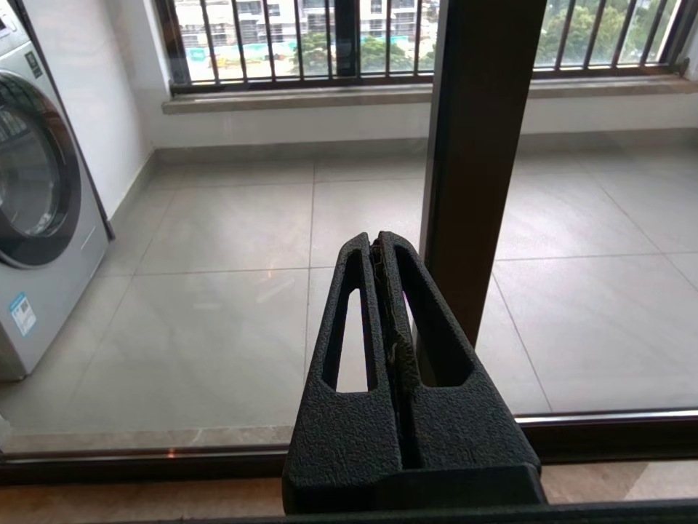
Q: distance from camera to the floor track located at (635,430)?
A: roughly 100.1 centimeters
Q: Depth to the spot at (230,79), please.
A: roughly 206.6 centimeters
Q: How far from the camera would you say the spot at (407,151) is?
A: roughly 214.0 centimeters
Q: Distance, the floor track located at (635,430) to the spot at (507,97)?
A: roughly 84.3 centimeters
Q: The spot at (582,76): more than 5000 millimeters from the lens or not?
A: no
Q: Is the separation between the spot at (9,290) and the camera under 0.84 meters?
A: no
